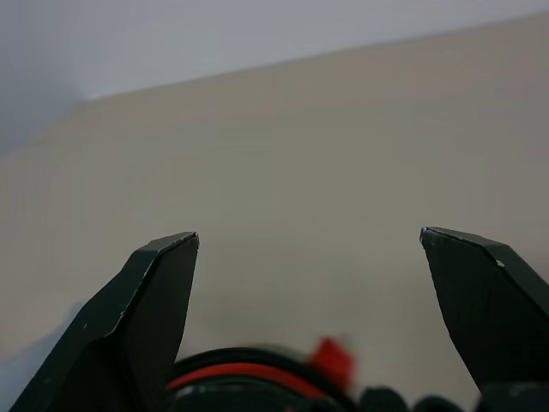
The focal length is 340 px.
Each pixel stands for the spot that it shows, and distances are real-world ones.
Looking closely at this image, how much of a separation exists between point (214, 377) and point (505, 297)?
152 millimetres

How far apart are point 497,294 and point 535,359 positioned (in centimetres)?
1.3

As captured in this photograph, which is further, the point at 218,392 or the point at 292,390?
the point at 292,390

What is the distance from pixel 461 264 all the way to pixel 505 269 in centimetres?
1.3

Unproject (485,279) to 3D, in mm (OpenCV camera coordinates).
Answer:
(47, 16, 73)

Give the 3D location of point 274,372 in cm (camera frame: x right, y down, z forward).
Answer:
(0.3, 8.4, 17.0)

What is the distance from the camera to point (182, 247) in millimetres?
89

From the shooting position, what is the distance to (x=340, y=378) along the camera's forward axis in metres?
0.166

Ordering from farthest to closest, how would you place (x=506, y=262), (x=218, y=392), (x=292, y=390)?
(x=292, y=390)
(x=506, y=262)
(x=218, y=392)

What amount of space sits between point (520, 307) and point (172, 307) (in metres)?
0.073

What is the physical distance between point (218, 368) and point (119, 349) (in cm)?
13.7

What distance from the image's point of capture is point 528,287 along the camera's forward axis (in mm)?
64

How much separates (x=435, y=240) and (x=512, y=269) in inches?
1.03

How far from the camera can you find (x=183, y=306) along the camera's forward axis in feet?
0.289

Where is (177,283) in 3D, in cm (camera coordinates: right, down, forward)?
(-2.3, 1.9, 8.4)

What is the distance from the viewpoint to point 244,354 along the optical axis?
0.181 meters

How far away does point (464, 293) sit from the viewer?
8.0 centimetres

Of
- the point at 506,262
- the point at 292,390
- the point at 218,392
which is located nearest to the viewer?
the point at 218,392

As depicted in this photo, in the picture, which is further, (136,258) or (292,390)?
(292,390)

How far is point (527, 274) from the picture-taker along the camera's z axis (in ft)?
0.223

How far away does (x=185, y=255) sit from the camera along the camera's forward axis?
0.092 m

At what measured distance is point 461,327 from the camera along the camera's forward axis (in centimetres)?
8.1
